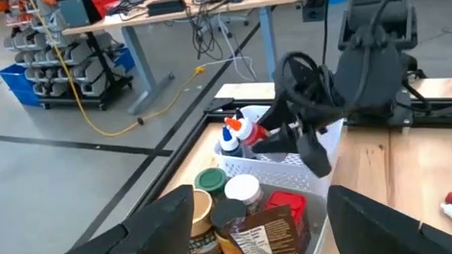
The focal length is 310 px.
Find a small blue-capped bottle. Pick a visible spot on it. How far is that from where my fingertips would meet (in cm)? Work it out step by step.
Where the fingertips would meet: at (263, 201), depth ≈ 11.0 cm
Small blue-capped bottle: at (228, 141), depth ≈ 50.4 cm
Ahead = object depth - fingertip depth = 50.4 - 11.0 = 39.4 cm
Right of the fingertips ≈ -2.0 cm
Down from the fingertips ≈ -2.9 cm
Distance = √(ahead² + right² + down²) = √(39.4² + (-2.0)² + (-2.9)²) = 39.6 cm
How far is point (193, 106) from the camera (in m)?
2.630
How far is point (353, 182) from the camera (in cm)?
50.5
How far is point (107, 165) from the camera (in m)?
2.231
